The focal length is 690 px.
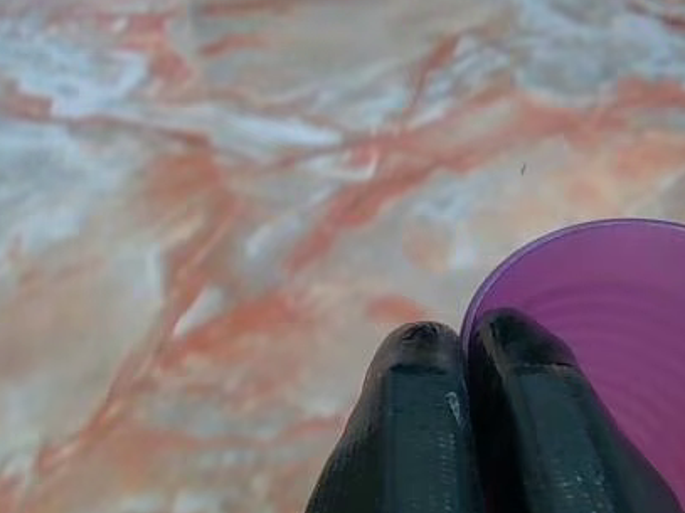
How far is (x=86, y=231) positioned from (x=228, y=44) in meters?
0.22

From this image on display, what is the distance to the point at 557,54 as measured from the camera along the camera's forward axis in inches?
18.62

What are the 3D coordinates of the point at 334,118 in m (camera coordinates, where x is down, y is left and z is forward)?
(-0.081, 0.005, 0.410)

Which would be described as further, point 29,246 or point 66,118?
point 66,118

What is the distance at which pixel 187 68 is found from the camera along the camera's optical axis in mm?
470

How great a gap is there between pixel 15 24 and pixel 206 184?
28.4 centimetres

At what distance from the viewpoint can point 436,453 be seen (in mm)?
64

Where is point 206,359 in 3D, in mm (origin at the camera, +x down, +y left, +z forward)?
(40, 52, 266)

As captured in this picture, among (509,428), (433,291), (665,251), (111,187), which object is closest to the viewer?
(509,428)

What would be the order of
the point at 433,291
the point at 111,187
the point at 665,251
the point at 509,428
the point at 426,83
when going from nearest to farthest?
the point at 509,428 → the point at 665,251 → the point at 433,291 → the point at 111,187 → the point at 426,83

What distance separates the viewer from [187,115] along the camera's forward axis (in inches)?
16.51

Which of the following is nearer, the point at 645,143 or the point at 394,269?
the point at 394,269

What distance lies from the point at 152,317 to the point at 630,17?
44.3 centimetres

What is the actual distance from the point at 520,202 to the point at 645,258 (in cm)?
21.8

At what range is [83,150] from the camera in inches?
15.42

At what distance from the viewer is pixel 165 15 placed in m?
0.54

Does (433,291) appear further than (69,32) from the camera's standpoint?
No

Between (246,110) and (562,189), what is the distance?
19.4cm

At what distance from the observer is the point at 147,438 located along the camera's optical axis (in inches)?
9.43

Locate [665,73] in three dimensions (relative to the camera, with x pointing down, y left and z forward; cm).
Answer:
(-12.4, -21.8, 44.8)

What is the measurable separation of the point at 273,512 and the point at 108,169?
0.23m

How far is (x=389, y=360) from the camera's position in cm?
8.4

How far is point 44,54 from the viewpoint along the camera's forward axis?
495mm
